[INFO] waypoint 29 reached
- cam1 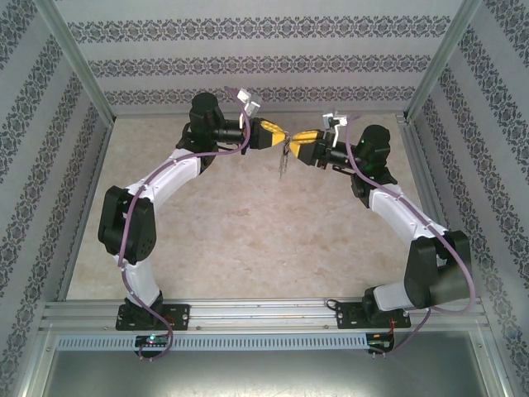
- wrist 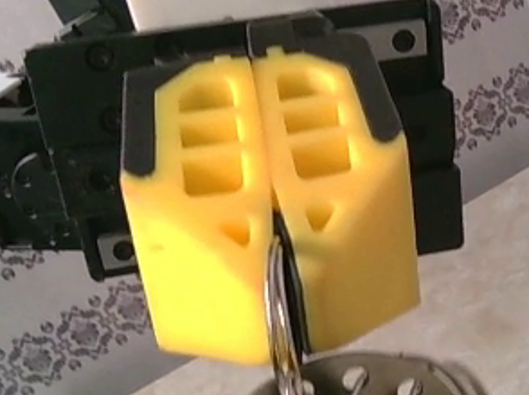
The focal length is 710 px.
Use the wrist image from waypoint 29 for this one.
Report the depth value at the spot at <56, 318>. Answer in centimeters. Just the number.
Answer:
82.2
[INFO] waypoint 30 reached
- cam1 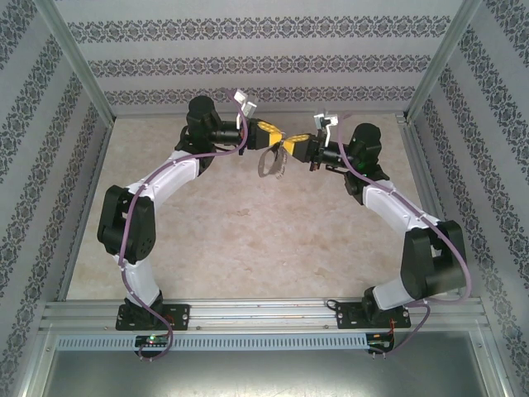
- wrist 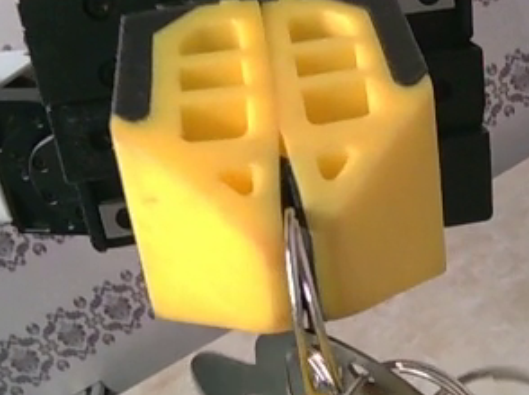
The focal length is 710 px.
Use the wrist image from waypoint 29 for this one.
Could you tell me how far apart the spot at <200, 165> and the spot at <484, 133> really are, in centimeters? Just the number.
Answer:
78.2
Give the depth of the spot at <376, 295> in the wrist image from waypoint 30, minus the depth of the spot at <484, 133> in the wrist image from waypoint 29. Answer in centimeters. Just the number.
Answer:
-75.0
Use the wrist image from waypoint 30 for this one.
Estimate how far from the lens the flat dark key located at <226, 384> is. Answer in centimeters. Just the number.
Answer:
70.0
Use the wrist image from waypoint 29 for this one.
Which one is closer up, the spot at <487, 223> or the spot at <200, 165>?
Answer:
spot at <200, 165>
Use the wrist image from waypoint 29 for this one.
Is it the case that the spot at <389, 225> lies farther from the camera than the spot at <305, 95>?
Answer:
nope
